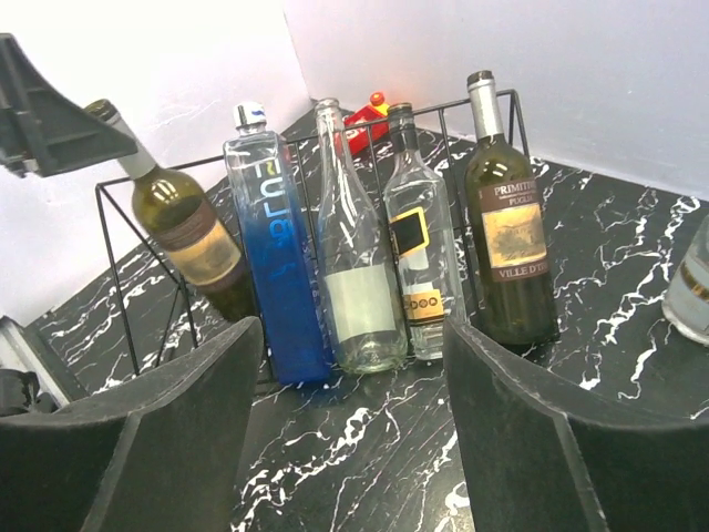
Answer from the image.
| end effector tip to the bottle distance | 34.4 centimetres. |
